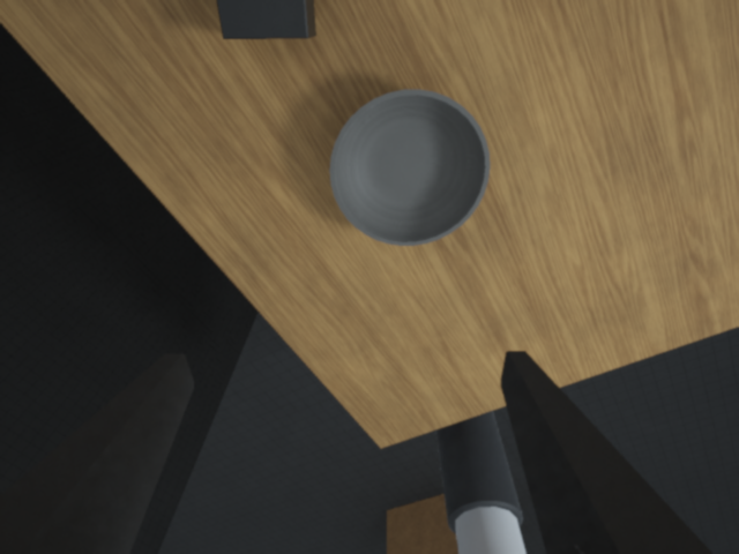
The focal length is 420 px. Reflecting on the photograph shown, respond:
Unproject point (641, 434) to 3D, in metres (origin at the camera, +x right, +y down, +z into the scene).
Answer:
(0.968, 0.561, 1.480)

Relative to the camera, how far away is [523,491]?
168.3 cm

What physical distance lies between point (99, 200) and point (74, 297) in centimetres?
19.8

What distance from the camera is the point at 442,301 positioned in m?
0.354

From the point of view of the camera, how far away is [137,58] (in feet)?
0.853

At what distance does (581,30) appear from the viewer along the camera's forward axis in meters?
0.246

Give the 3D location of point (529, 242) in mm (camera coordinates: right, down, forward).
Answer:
(124, -26, 322)

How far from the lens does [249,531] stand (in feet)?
6.251

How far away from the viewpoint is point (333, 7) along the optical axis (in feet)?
0.798

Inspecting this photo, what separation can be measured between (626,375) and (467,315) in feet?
4.098

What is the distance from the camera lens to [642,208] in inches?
12.00

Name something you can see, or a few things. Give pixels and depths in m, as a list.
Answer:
- bowl (410,167): 0.289 m

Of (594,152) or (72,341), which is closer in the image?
(594,152)

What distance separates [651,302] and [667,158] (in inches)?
4.94

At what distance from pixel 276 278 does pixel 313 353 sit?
0.284ft

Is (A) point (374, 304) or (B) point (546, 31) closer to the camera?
(B) point (546, 31)

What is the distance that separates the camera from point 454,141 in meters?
0.275

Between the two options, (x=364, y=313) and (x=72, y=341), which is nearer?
(x=364, y=313)
